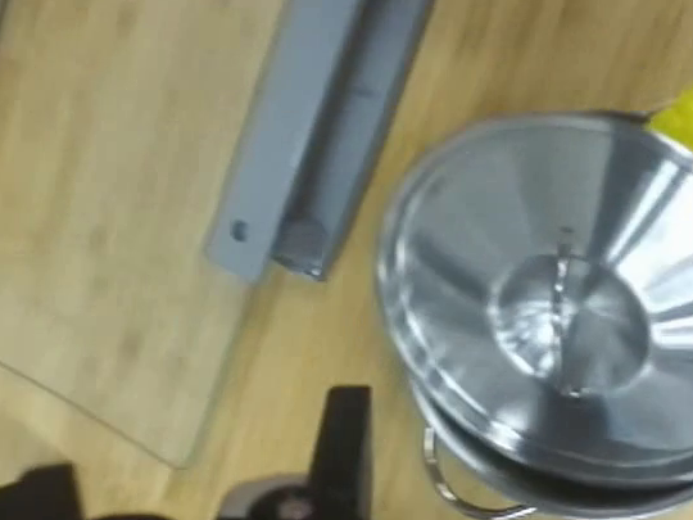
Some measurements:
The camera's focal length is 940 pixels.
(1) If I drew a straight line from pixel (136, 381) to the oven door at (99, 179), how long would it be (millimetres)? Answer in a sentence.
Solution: From pixel (136, 381) to the oven door at (99, 179) it is 91mm.
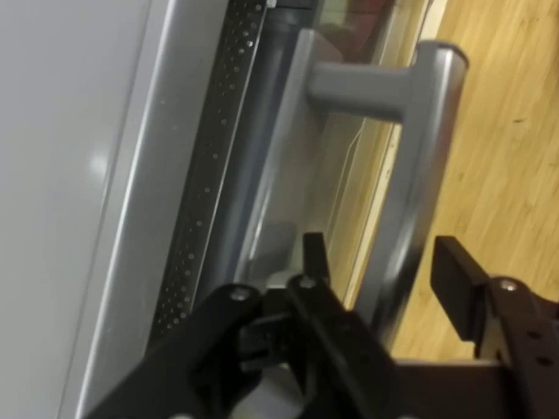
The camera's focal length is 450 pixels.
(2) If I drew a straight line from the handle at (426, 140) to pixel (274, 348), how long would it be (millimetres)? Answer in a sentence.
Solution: From the handle at (426, 140) to pixel (274, 348) it is 70mm.
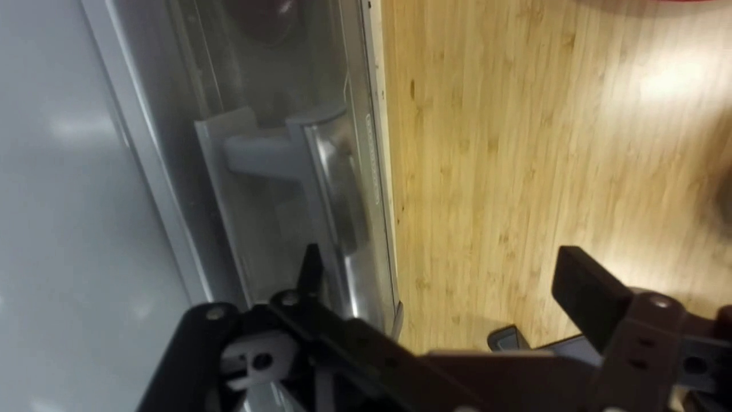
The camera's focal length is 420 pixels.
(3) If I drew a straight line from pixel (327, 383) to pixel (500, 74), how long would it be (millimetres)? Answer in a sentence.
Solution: From pixel (327, 383) to pixel (500, 74) it is 315mm.
